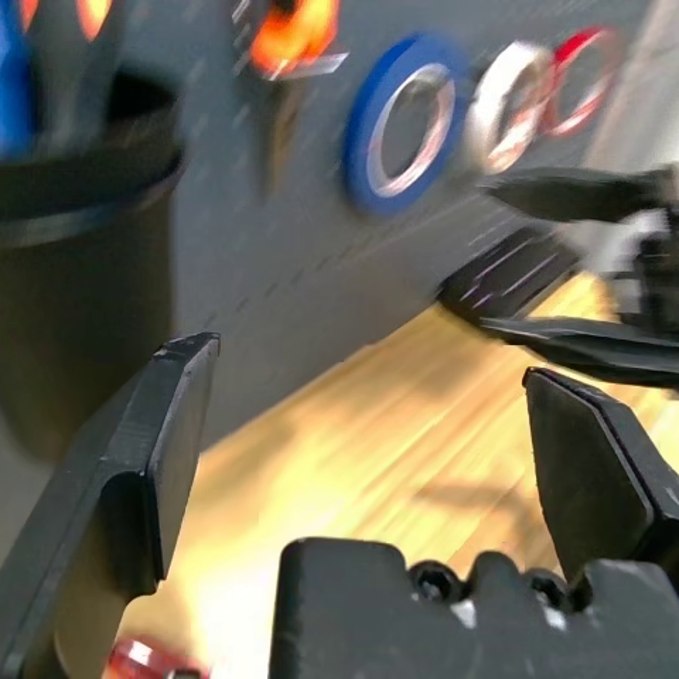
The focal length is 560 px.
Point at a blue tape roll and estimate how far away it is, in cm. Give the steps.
Location: (423, 57)
Endpoints: (379, 215), (431, 34)
Size in pixels = √((431 − 379)² + (215 − 34)²) = 188 px
True size ≈ 11.8 cm
Distance = focal length × true size / size in pixels = 560 × 11.8 / 188 = 35.1 cm
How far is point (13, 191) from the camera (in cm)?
11.8
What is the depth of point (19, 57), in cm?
15.1
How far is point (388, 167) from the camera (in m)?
0.38
